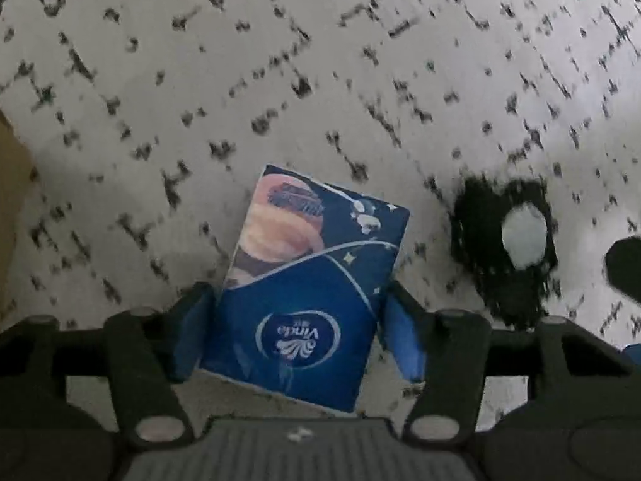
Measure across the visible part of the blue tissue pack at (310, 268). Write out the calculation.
True size ≈ 6.6 cm
Edges: (273, 393), (336, 186)
Size in the image = √((336 - 273)² + (393 - 186)²) = 216 px
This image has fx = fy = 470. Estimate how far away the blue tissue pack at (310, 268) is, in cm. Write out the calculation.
Depth = focal length · true size / size in the image = 470 · 6.6 / 216 = 14.4 cm
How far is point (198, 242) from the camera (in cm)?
16.9
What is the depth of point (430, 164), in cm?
19.7
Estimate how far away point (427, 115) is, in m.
0.20
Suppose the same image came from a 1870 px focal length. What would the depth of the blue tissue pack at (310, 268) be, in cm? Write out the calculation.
Depth = focal length · true size / size in the image = 1870 · 6.6 / 216 = 57.1 cm
